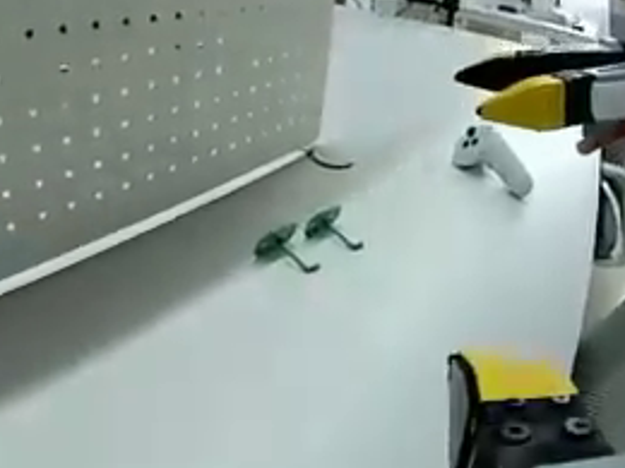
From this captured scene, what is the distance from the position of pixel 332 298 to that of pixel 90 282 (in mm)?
180

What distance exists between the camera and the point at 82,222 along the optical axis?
356 millimetres

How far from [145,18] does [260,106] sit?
7.22 inches

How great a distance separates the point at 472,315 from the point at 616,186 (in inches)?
32.13

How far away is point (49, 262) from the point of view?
343 mm

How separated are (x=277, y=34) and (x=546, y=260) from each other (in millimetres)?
347

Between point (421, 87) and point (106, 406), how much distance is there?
2.845 feet

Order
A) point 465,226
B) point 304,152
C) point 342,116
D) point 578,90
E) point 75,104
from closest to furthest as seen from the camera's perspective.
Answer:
point 578,90 → point 75,104 → point 465,226 → point 304,152 → point 342,116

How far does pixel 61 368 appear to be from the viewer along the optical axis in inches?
10.87

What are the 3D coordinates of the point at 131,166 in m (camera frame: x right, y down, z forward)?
(-0.140, -0.051, 0.375)

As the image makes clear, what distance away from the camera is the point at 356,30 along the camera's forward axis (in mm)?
1495

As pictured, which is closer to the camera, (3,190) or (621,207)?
(3,190)

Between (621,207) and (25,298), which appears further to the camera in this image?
(621,207)

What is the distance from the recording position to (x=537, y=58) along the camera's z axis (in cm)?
32.3

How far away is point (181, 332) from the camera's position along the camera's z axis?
0.327 meters

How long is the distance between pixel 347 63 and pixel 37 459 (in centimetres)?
101.2

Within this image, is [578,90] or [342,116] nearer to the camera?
[578,90]

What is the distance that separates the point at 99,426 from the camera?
0.250 m

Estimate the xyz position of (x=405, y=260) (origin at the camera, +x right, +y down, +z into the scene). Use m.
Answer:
(0.081, 0.025, 0.440)

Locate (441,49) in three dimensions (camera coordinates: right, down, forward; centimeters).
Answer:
(39.8, -52.2, 140.5)

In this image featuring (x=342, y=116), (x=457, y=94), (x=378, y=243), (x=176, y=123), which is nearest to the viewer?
(x=176, y=123)

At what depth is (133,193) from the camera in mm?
390

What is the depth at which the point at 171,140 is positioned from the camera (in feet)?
1.319
